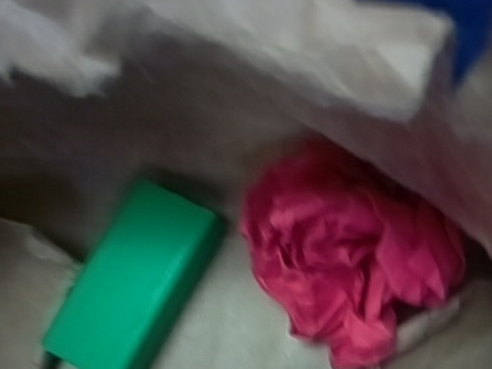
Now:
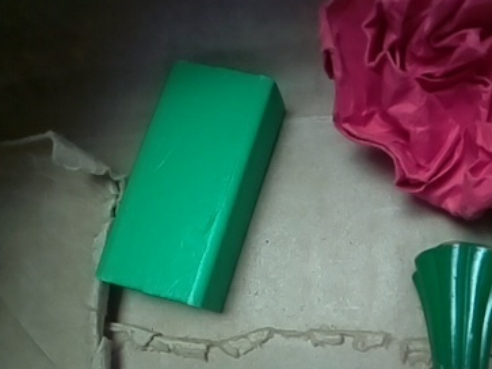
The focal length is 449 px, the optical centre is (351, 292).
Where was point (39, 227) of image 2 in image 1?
[11, 281]
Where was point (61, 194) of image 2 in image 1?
[33, 260]
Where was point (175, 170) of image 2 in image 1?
[120, 272]
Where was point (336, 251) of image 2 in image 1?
[238, 359]
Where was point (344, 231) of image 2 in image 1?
[248, 344]
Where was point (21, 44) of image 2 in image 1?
[21, 132]
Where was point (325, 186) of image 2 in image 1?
[242, 303]
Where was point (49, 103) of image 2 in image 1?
[38, 179]
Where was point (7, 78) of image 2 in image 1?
[7, 152]
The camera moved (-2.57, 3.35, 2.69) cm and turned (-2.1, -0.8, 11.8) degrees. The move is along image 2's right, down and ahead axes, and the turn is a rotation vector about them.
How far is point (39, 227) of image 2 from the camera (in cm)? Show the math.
Same point in image 1: (11, 281)
Lens distortion: too large to triangulate
Depth ≈ 12.3 cm
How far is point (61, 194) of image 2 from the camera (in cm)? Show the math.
Same point in image 1: (33, 260)
Lens distortion: too large to triangulate
Depth ≈ 12.2 cm
